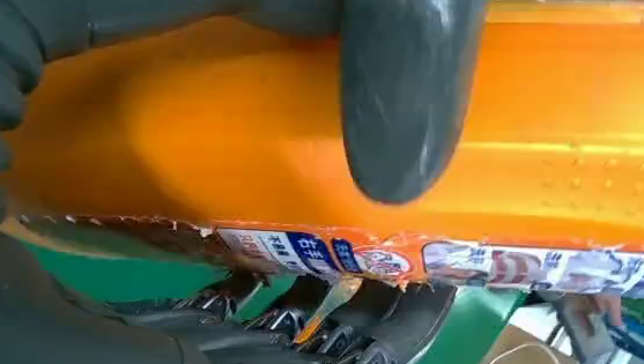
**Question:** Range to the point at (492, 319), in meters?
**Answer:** About 0.720 meters.

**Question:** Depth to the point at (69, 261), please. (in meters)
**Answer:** About 0.271 meters.

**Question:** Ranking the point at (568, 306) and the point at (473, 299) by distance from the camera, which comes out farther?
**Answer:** The point at (568, 306).

